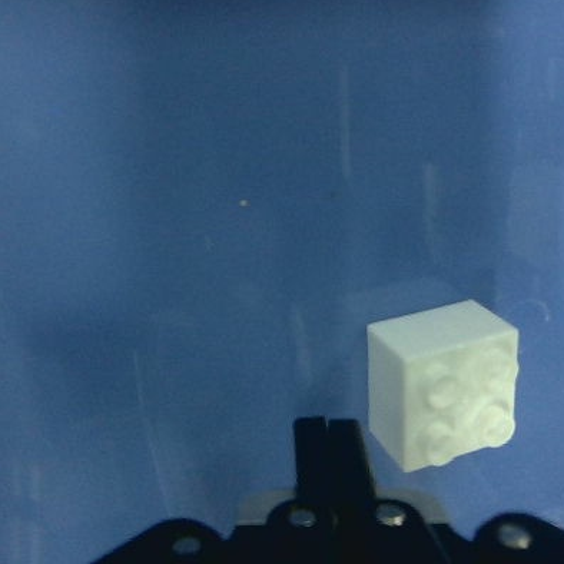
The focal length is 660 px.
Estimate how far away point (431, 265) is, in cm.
17.2
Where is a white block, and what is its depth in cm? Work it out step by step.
Position in the image: (443, 364)
Endpoints: (442, 307), (445, 463)
Size in pixels = √((445 − 442)² + (463 − 307)²) = 156 px
Actual size ≈ 3.8 cm
Depth = focal length × actual size / size in pixels = 660 × 3.8 / 156 = 16.1 cm
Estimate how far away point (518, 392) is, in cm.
19.6
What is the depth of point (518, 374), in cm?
19.4
